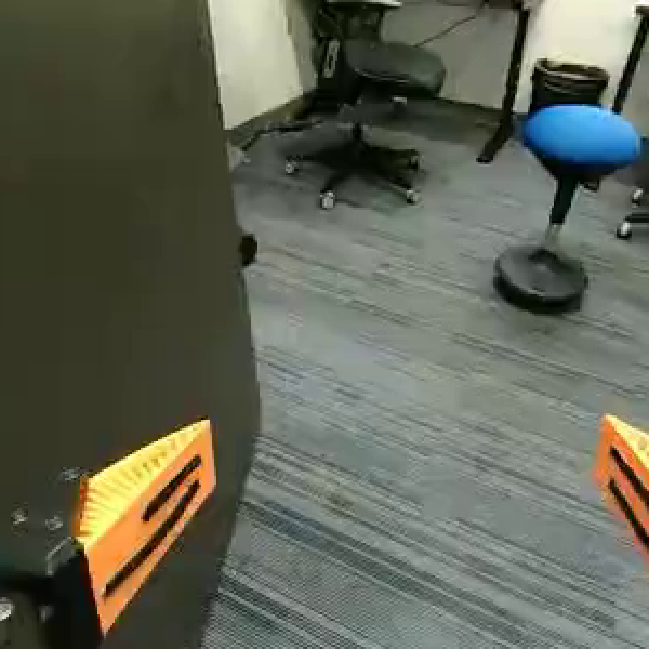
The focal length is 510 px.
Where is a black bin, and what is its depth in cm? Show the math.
Location: (559, 83)
Edge pixels: (533, 85), (606, 85)
Size in the image = 606 - 533 = 73 px
Actual size: about 35.9 cm
Distance from the camera = focal length * actual size / size in the image = 510 * 35.9 / 73 = 250.8 cm
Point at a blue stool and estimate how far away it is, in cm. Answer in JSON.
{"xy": [583, 141], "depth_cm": 136.1}
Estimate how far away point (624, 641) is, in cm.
96.3
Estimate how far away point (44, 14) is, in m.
0.402
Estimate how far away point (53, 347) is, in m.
0.446
